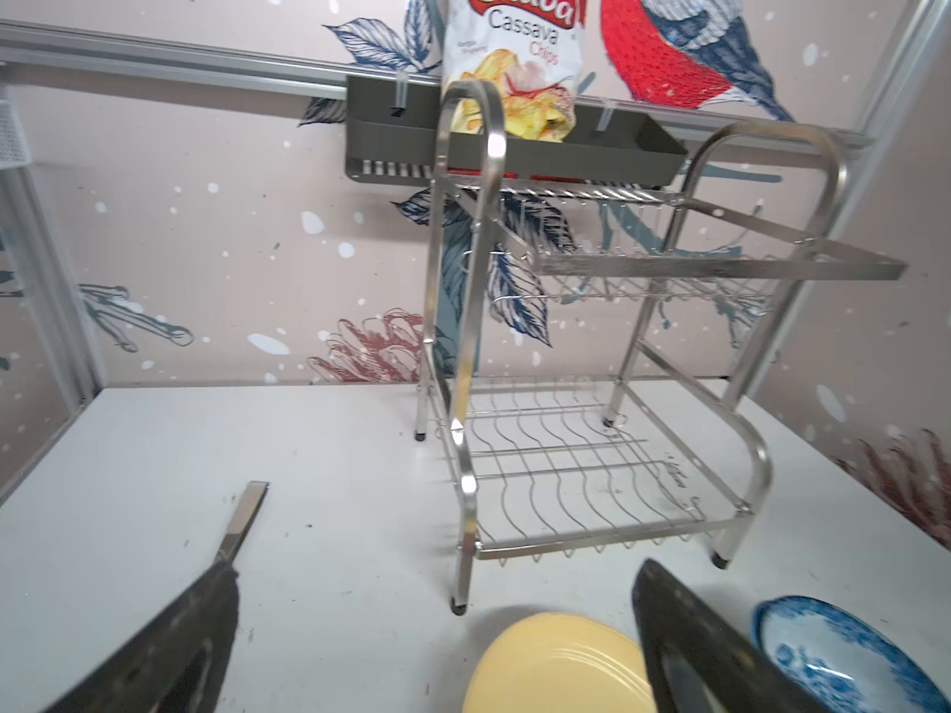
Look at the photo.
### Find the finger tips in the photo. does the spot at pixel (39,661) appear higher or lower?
lower

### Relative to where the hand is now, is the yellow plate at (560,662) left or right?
right

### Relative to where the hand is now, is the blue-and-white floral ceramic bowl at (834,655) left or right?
right

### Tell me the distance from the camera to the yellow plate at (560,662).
approximately 32.5cm

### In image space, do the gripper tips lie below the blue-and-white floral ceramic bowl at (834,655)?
no

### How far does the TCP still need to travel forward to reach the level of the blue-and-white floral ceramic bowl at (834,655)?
approximately 11.4cm

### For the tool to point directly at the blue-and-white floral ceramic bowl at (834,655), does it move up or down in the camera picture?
down

